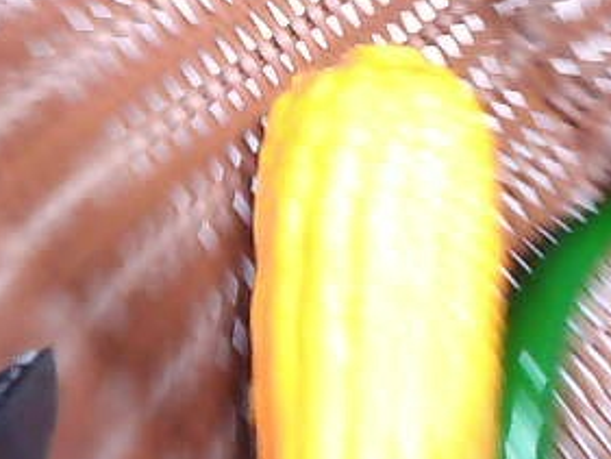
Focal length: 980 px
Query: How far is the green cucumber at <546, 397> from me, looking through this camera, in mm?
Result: Depth: 231 millimetres.
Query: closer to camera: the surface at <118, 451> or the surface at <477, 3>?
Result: Looks like the surface at <118, 451>.
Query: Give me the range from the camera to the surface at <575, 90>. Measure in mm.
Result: I'd estimate 263 millimetres.
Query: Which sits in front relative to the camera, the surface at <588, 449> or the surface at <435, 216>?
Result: The surface at <435, 216>, I think.
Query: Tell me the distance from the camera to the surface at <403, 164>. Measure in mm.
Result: I'd estimate 217 millimetres.
